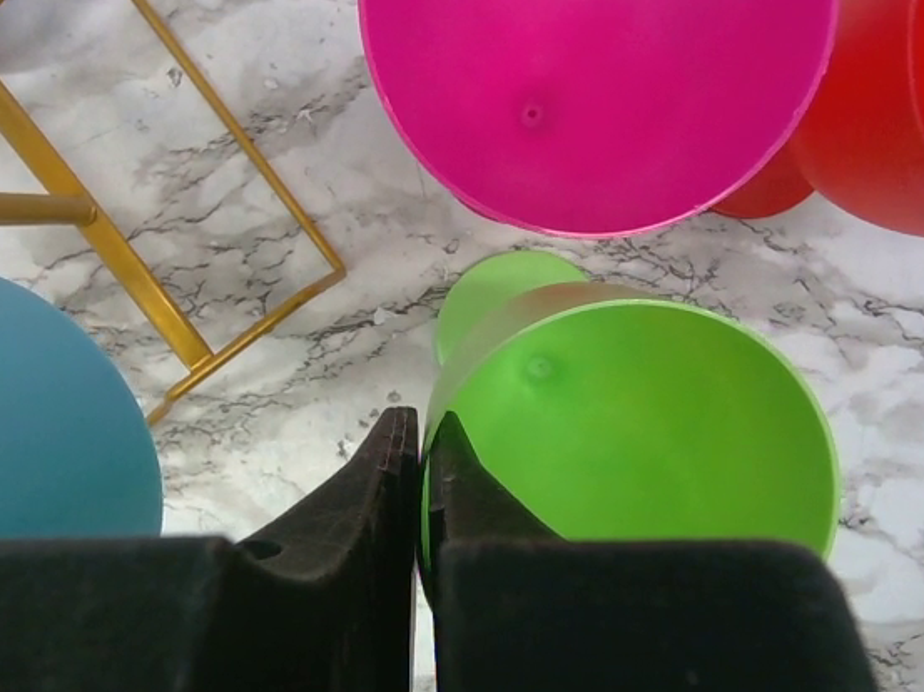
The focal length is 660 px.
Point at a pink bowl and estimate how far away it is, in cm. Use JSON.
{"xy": [587, 86], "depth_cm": 19.6}
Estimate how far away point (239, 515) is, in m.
0.311
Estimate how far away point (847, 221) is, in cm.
28.1
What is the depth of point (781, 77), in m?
0.124
